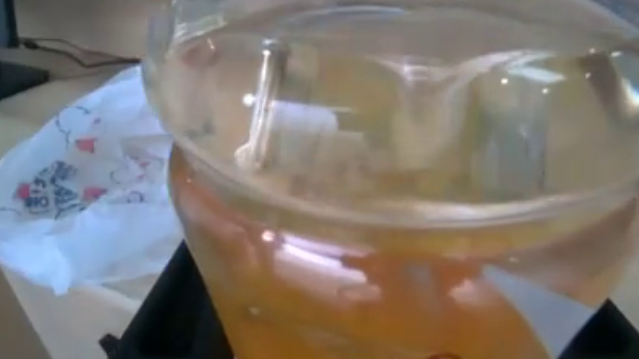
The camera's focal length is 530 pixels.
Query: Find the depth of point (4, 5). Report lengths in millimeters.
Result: 757 millimeters, roughly.
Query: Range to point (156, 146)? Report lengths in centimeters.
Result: 62.8 centimeters, roughly.
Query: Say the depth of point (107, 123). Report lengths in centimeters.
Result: 59.8 centimeters, roughly.
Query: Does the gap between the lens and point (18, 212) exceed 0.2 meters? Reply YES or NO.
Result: YES.
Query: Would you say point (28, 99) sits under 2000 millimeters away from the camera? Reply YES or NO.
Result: YES.
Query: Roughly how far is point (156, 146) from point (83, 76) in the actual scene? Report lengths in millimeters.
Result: Around 405 millimeters, point to point.
